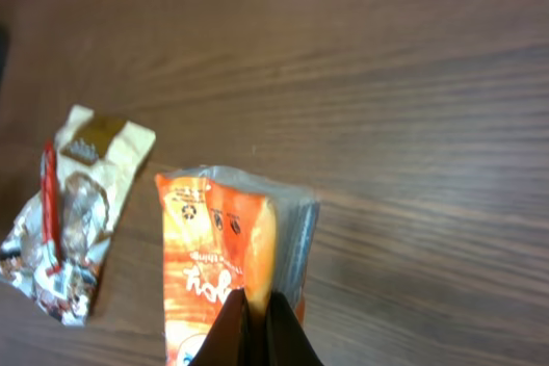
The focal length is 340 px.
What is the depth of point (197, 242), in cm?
11.4
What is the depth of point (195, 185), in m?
0.111
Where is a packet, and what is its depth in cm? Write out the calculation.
Position in the image: (102, 147)
Edges: (32, 299), (105, 116)
Apparent span = √((105 − 32)² + (299 − 116)²) = 197 px
True span ≈ 21.9 cm
Distance = focal length × true span ÷ apparent span = 340 × 21.9 ÷ 197 = 37.8 cm
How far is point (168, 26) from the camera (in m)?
0.380
